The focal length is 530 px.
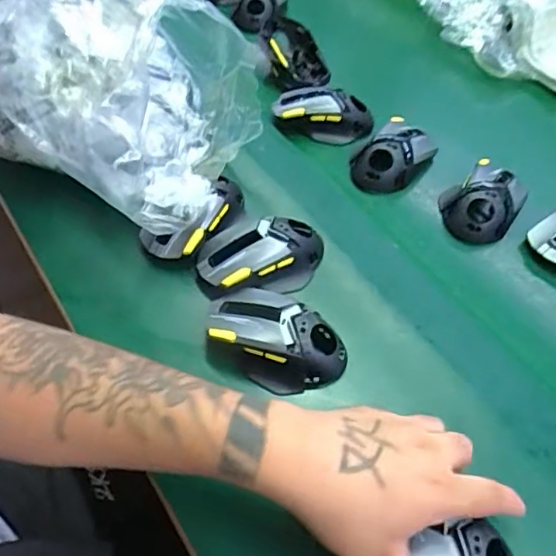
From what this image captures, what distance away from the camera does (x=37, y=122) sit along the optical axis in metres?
0.46

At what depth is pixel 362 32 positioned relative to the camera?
36.20 inches

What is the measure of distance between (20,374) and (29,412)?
24mm

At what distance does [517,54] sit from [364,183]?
0.32 meters

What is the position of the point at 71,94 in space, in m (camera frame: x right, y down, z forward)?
(-0.183, -0.163, 0.468)

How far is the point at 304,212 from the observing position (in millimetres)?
522

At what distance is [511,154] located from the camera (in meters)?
0.71

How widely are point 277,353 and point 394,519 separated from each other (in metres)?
0.15

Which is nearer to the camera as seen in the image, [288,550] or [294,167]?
[288,550]

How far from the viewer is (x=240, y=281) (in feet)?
1.52

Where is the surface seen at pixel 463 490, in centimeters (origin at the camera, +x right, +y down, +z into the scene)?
(11.2, 12.8, 32.6)

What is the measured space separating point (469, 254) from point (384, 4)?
514 millimetres

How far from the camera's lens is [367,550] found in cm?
30.8

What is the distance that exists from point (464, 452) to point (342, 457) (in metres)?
0.10

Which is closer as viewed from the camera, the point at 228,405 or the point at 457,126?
the point at 228,405

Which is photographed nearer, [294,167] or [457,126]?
[294,167]

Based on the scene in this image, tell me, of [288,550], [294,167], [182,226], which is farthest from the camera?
[294,167]

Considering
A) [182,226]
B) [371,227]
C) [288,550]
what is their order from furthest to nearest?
[371,227]
[182,226]
[288,550]

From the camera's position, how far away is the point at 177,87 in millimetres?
527

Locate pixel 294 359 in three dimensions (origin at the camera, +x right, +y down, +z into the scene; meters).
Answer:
(0.013, 0.064, 0.426)

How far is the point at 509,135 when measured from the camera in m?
0.71

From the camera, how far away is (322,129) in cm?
61.0
